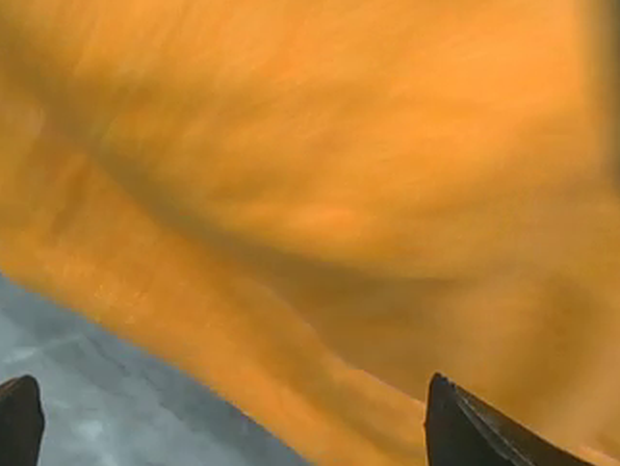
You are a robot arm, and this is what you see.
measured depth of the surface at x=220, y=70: 14 cm
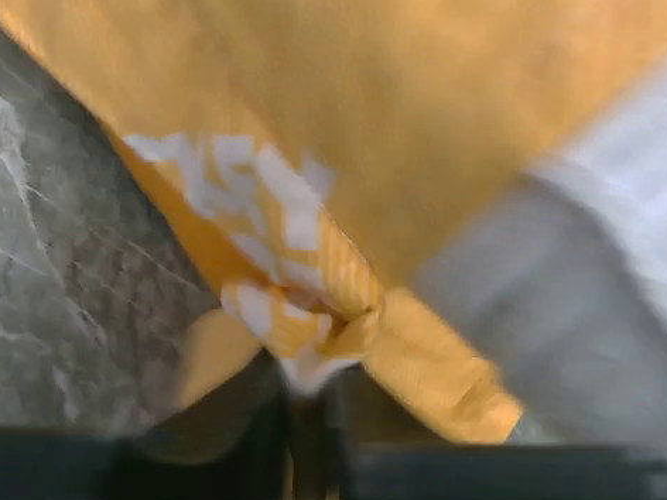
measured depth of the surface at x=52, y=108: 22 cm
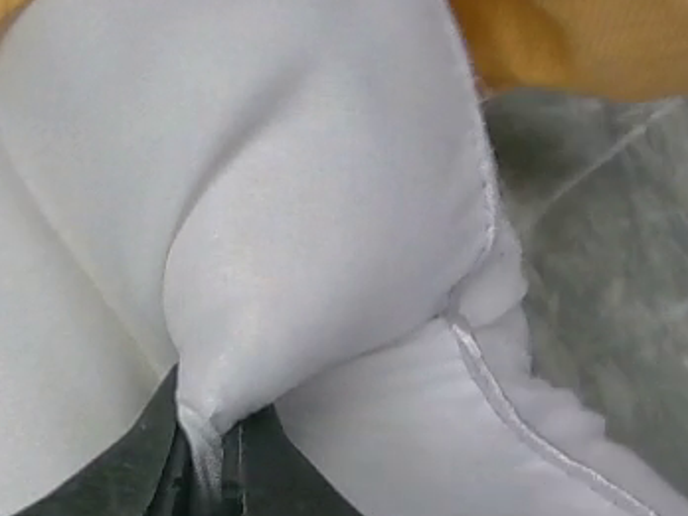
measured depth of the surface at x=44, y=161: 17 cm
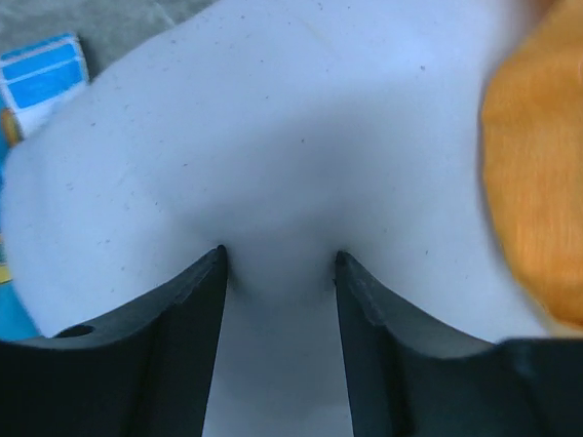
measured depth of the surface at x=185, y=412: 10 cm
